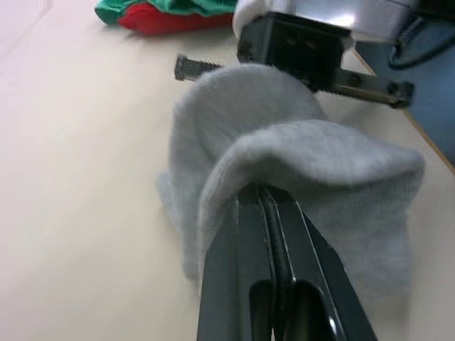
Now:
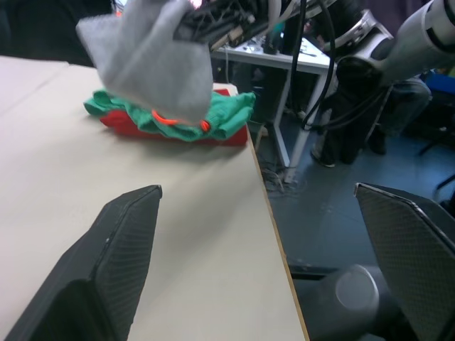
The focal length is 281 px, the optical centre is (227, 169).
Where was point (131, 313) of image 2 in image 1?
on the gripper
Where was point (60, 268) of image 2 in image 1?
on the gripper
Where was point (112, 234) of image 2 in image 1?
on the gripper
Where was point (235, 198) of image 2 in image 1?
hidden
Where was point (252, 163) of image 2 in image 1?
hidden
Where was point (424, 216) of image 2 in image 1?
on the gripper
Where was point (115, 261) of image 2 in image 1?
on the gripper
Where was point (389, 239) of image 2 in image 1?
on the gripper
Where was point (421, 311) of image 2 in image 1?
on the gripper
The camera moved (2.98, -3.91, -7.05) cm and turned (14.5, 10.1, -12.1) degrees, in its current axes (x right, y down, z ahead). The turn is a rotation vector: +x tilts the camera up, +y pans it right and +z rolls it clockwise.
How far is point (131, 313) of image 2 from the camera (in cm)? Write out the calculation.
Match in image 1: it moves with the camera, so can't triangulate
Estimated depth ~ 7.1 cm
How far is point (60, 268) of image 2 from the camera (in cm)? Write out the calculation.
Match in image 1: it moves with the camera, so can't triangulate
Estimated depth ~ 5.7 cm
